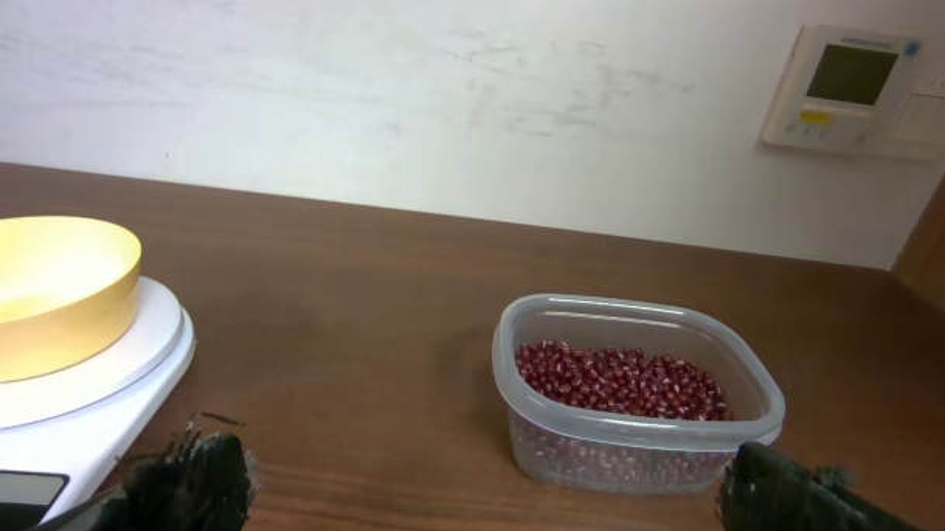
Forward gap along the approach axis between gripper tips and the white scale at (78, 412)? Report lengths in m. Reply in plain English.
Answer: The along-axis distance from the fingertips to the white scale at (78, 412) works out to 0.139 m.
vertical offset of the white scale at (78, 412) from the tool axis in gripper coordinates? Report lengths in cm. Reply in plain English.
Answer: In the end effector's frame, the vertical correction needed to align with the white scale at (78, 412) is 10.4 cm down.
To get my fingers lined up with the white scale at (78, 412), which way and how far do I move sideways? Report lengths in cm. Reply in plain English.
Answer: Taken left-right from the claw, the white scale at (78, 412) is located 22.1 cm left.
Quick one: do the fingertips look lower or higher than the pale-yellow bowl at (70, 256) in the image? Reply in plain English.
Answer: The fingertips are lower in the image.
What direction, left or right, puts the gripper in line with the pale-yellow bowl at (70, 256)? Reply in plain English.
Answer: The side of the gripper that the pale-yellow bowl at (70, 256) is on is the left.
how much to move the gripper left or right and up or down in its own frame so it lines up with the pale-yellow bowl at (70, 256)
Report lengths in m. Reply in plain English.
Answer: Aligning the claw with the pale-yellow bowl at (70, 256) in the tool frame takes 0.274 m left and 0.050 m down.
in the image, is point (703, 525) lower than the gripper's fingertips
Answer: Yes.
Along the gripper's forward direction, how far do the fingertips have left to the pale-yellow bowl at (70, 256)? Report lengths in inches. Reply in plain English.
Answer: The fingertips would come level with the pale-yellow bowl at (70, 256) after a forward move of 8.9 in.
